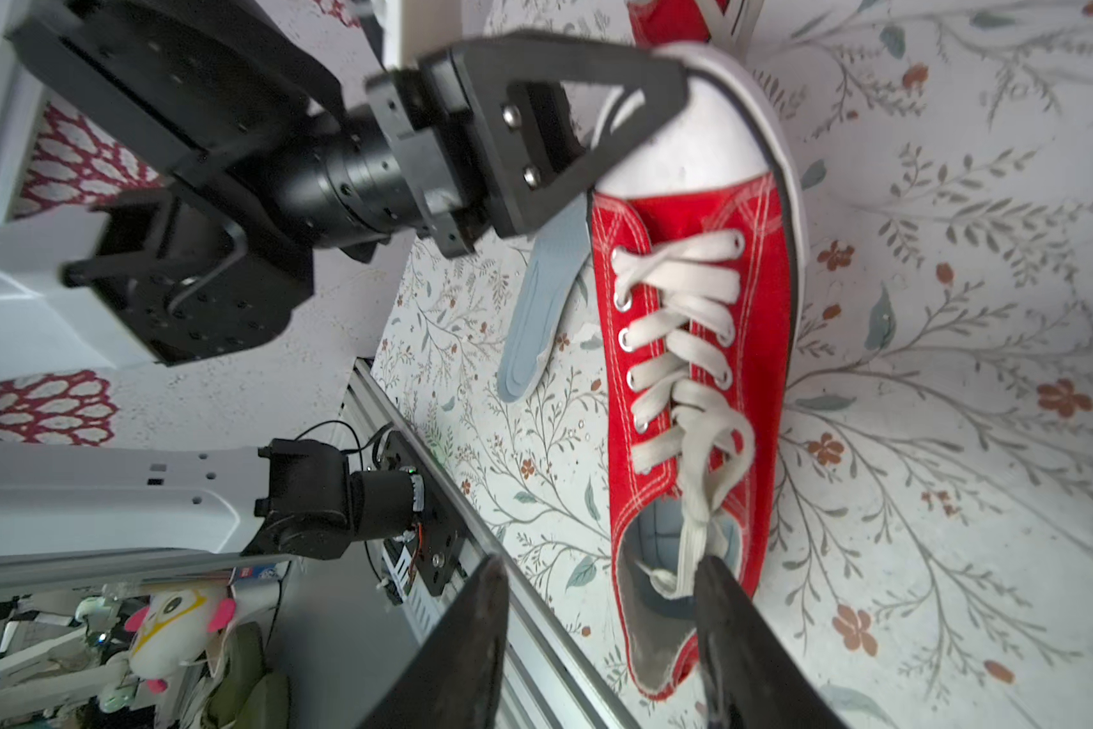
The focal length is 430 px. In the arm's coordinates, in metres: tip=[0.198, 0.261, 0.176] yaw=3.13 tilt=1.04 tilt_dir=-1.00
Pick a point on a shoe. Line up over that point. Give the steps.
Shoe: at (697, 208)
Where the gripper would land: (832, 540)
Error right in the picture ≈ 0.002 m
Error up in the picture ≈ 0.118 m
Picture right, in the arm's axes = (cos(yaw), sin(yaw)) = (cos(3.13), sin(3.13)) = (-1.000, 0.012)
Picture up, in the arm's axes = (-sin(yaw), cos(yaw)) = (-0.012, -1.000)
Move = error right * picture right + error up * picture up = 0.002 * (-1.000, 0.012) + 0.118 * (-0.012, -1.000) = (-0.003, -0.118) m
Target = tip + move = (0.198, 0.261) + (-0.003, -0.118) = (0.195, 0.143) m
Length of the move = sqrt((-0.003)^2 + (-0.118)^2) = 0.118 m
Lined up before moving (within 0.02 m)? 0.118 >= 0.02, so no
